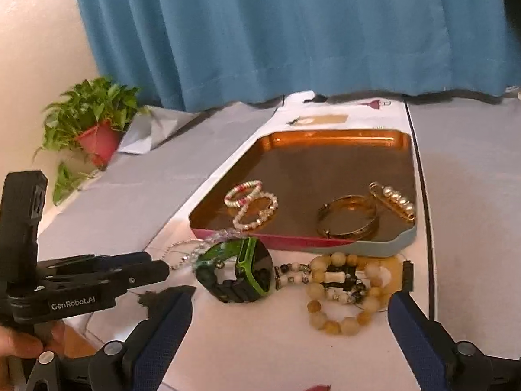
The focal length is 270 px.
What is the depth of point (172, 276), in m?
0.25
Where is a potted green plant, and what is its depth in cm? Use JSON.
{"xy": [99, 109], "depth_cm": 52.9}
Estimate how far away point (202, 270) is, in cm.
21.5
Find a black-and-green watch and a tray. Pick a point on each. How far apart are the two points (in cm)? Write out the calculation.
Black-and-green watch: pixel (250, 285), depth: about 19.3 cm
Tray: pixel (308, 167), depth: about 37.4 cm
Offset in the image plane: about 13.3 cm
Depth offset = 37.4 - 19.3 = 18.1 cm
Distance = sqrt(offset in the image plane^2 + depth offset^2) = sqrt(13.3^2 + 18.1^2) = 22.5 cm
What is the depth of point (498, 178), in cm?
25.6
